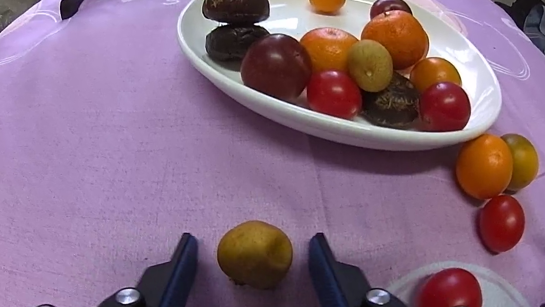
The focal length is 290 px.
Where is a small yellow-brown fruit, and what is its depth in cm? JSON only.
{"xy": [256, 253], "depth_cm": 10.2}
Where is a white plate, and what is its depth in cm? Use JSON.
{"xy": [480, 76], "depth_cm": 17.4}
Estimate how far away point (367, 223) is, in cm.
13.1
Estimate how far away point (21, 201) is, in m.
0.132
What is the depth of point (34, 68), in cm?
21.1
